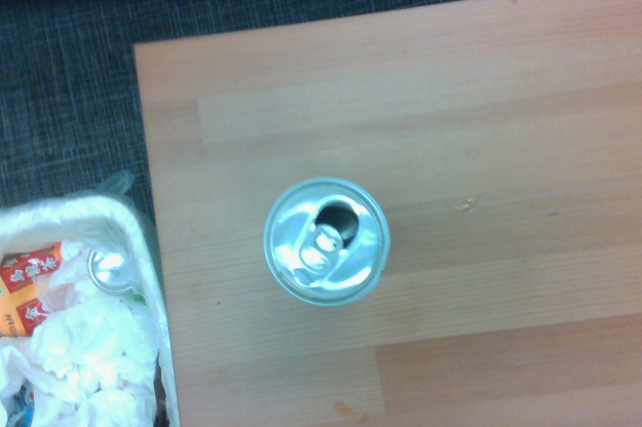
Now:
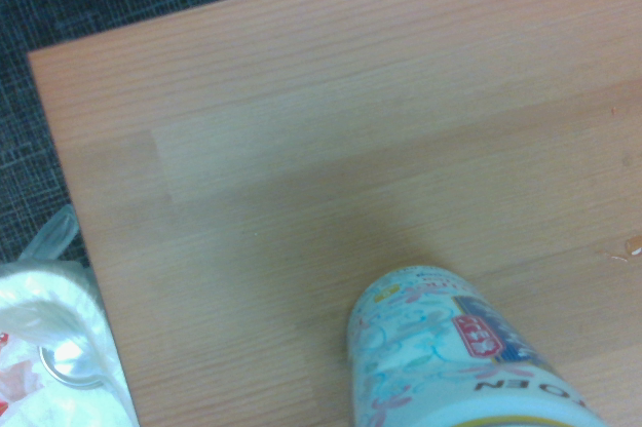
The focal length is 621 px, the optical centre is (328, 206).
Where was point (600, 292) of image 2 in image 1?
[447, 229]
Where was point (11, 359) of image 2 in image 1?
[60, 280]
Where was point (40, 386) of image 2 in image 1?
[78, 302]
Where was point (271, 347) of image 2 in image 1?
[247, 238]
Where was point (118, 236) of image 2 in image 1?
[168, 159]
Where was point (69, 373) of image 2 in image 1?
[107, 280]
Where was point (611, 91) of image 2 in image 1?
[462, 112]
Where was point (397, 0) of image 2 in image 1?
[345, 47]
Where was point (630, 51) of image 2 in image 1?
[474, 91]
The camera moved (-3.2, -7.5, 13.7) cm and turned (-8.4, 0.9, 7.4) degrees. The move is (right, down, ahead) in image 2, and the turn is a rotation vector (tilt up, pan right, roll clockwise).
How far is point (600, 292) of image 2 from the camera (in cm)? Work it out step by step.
In image 1: (447, 229)
Lens distortion: small
Without the rotation = (447, 229) rotated by (8.4, -0.9, -7.4) degrees = (434, 123)
Parallax in y = 123 − 292 = -169 px
Pixels from centre = 123 − 206 = -83 px
Depth = (focal length × move down − pixels from centre × move ahead) ÷ parallax = (621 × (-7.5) − (-83) × 13.7) ÷ (-169) = (-4657.5 − (-1137.1)) ÷ (-169) = -3520.4 ÷ (-169) = 20.8 cm
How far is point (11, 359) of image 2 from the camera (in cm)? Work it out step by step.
In image 1: (60, 280)
Lens distortion: small
Without the rotation = (60, 280) rotated by (8.4, -0.9, -7.4) degrees = (57, 223)
Parallax in y = 223 − 359 = -136 px
Pixels from centre = 223 − 206 = 17 px
Depth = (focal length × move down − pixels from centre × move ahead) ÷ parallax = (621 × (-7.5) − 17 × 13.7) ÷ (-136) = (-4657.5 − 232.9) ÷ (-136) = -4890.4 ÷ (-136) = 36.0 cm
